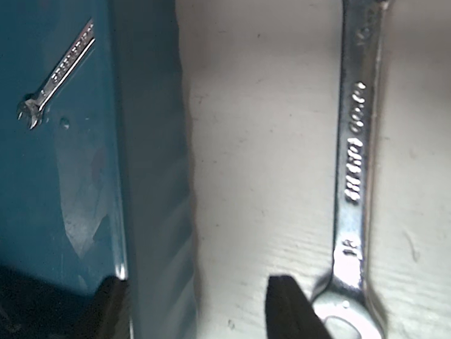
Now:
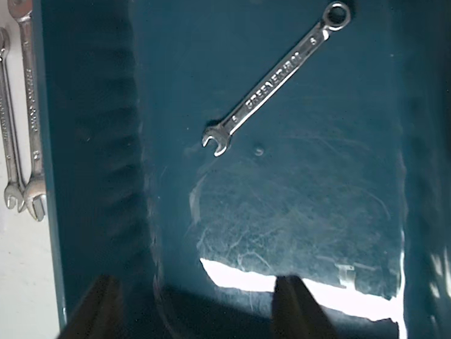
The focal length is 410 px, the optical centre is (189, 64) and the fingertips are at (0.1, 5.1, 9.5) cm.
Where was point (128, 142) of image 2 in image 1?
out of view
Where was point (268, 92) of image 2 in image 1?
[70, 66]
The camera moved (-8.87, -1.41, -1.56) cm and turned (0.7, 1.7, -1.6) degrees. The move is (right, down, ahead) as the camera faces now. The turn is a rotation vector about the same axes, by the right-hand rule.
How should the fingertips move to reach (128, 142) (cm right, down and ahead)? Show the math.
Match in image 1: out of view, so can't triangulate
Depth by eye ≈ 22.5 cm
Right of the camera ≈ -3.3 cm
Down from the camera ≈ 4.0 cm
Offset = (right, down, depth) − fingertips = (-3.3, 4.0, 22.5) − (0.1, 5.1, 9.5) = (-3.4, -1.1, 13.0) cm
Between the fingers? no
